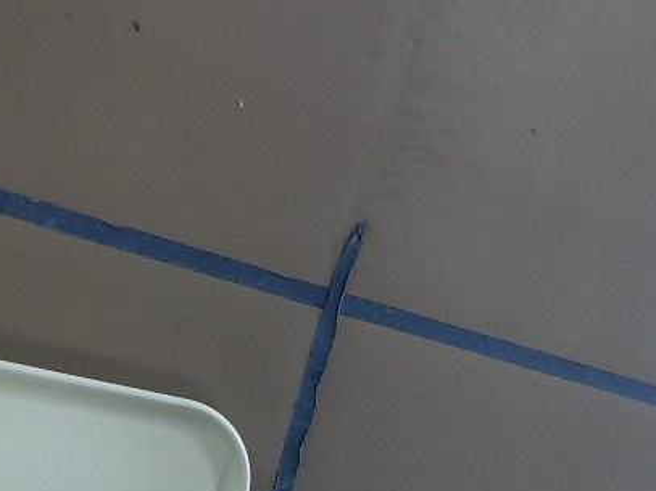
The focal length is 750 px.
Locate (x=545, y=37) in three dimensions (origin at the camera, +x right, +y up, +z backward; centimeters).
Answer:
(11.0, 10.6, -38.0)

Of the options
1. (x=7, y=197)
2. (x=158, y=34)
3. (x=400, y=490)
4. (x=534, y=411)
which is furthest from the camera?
(x=534, y=411)

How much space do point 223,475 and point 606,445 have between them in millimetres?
199

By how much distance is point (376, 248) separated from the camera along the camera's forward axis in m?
0.347

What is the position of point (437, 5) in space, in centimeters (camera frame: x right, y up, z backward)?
(5.3, 11.6, -36.1)

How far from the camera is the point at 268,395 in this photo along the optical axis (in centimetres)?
32.9

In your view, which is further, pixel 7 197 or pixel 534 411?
pixel 534 411

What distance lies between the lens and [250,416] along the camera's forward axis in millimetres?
326

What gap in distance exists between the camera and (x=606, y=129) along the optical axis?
390mm

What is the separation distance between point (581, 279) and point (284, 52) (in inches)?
7.37

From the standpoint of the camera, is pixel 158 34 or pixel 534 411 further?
pixel 534 411

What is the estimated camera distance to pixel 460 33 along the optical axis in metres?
0.365

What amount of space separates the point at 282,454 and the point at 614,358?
0.594 ft

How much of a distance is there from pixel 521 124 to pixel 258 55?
136mm

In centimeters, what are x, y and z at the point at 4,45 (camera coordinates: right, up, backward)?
(-12.9, 8.0, -30.0)

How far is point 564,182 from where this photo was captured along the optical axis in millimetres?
381

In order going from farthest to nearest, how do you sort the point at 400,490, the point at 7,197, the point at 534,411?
the point at 534,411 → the point at 400,490 → the point at 7,197

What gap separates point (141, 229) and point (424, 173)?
0.439 ft

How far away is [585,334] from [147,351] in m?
0.218

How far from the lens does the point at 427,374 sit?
13.92 inches

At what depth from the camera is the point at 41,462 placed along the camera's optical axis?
0.974 feet

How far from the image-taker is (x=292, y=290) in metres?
0.334

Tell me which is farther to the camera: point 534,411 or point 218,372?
point 534,411
